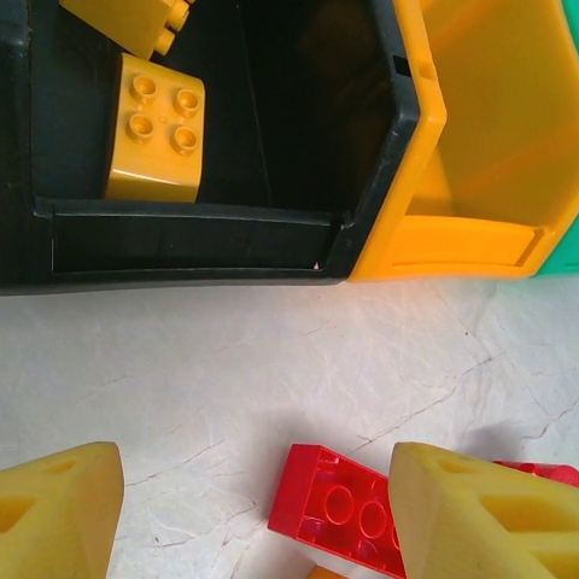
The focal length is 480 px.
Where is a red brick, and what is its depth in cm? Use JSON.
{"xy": [344, 507], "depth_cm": 16.7}
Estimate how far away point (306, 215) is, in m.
0.158
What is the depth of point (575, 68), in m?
0.215
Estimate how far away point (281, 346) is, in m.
0.196
